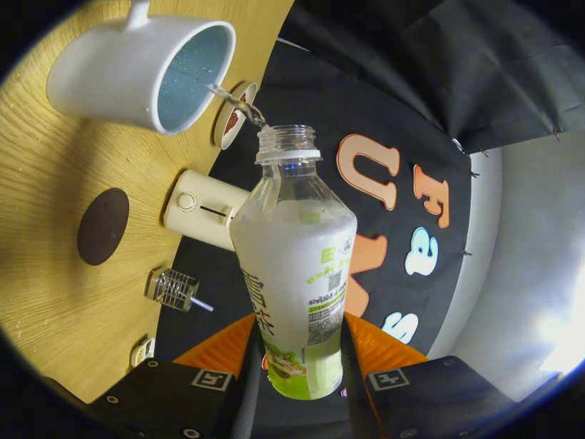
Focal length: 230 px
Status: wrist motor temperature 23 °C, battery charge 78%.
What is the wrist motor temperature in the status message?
The wrist motor temperature is 23 °C.
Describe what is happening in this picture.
A gripper with orange fingers holds a plastic bottle while liquid streams between its open mouth and a tilted white mug, with a wooden table and a dark wall with colorful letters behind.
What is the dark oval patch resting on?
The dark oval patch is on the light wooden tabletop.
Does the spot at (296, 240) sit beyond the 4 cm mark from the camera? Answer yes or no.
yes
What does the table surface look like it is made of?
Light-colored wood
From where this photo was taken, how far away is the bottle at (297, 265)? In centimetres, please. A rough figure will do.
8 cm
